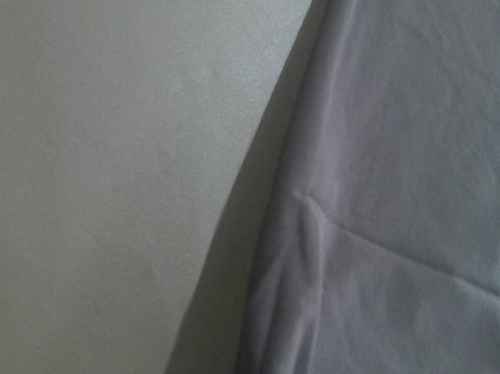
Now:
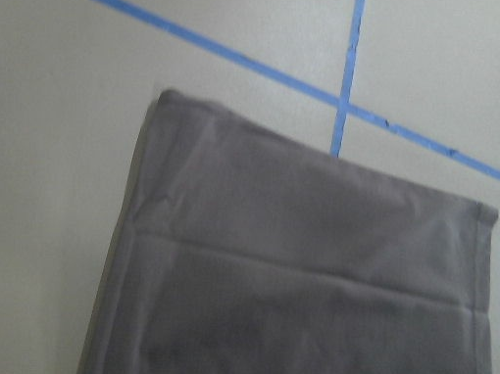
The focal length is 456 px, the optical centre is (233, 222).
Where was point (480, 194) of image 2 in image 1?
out of view
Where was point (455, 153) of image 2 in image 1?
out of view
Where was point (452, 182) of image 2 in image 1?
out of view
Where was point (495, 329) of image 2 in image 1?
out of view
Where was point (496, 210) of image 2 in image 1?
out of view
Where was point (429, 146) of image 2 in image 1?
out of view
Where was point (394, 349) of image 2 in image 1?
out of view
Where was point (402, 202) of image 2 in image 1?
out of view
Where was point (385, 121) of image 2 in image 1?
out of view
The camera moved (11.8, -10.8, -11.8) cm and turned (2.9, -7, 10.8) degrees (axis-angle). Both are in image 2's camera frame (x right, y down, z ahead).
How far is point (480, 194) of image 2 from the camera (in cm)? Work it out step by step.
Same point in image 1: out of view, so can't triangulate
Depth: about 45.6 cm
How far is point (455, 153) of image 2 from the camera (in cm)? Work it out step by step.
Same point in image 1: out of view, so can't triangulate
Depth: about 45.2 cm
